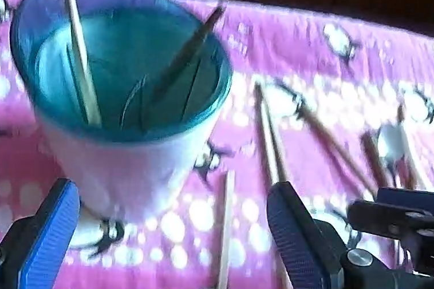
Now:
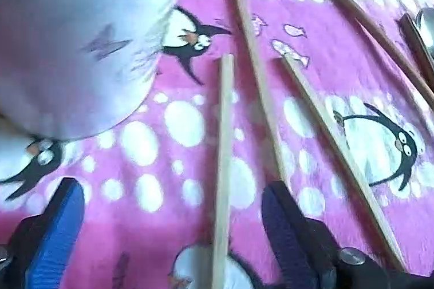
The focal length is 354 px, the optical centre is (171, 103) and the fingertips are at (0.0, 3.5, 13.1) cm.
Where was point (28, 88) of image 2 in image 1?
[104, 184]
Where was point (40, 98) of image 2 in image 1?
[112, 192]
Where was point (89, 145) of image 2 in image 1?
[141, 226]
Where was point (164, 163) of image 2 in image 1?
[188, 240]
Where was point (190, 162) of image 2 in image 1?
[204, 239]
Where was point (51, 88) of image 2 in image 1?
[119, 185]
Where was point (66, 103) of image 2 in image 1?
[128, 197]
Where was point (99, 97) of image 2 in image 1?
[150, 194]
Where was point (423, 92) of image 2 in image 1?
[371, 192]
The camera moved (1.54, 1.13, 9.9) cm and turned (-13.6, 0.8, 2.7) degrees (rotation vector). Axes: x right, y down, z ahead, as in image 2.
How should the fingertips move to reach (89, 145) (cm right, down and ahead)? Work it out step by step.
Same point in image 1: (141, 226)
Lens distortion: small
Corrected for the turn = (141, 226) rotated by (13.6, -0.8, -2.7) degrees = (141, 139)
Parallax in x = 141 - 89 = 52 px
Pixels from centre = 141 - 171 = -30 px
Depth = (focal length * move right - pixels from centre * move ahead) / parallax = (354 * 1.54 - (-30) * 9.9) / 52 = (545.16 - (-297)) / 52 = 842.16 / 52 = 16.2 cm
Right of the camera ≈ -3.9 cm
Down from the camera ≈ 2.0 cm
From the fingertips = (right, down, depth) - fingertips = (-3.9, 2.0, 16.2) - (0.0, 3.5, 13.1) = (-3.9, -1.5, 3.1) cm
Between the fingers? no
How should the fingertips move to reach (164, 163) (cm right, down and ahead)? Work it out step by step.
Same point in image 1: (188, 240)
Lens distortion: too large to triangulate
Depth by eye ≈ 15.6 cm
Right of the camera = (x - centre x) * depth / focal length = (164 - 171) * 15.6 / 354 = -0.3 cm
Down from the camera = (y - centre y) * depth / focal length = (163 - 103) * 15.6 / 354 = 2.6 cm
From the fingertips = (right, down, depth) - fingertips = (-0.3, 2.6, 15.6) - (0.0, 3.5, 13.1) = (-0.3, -0.9, 2.5) cm
Between the fingers? no
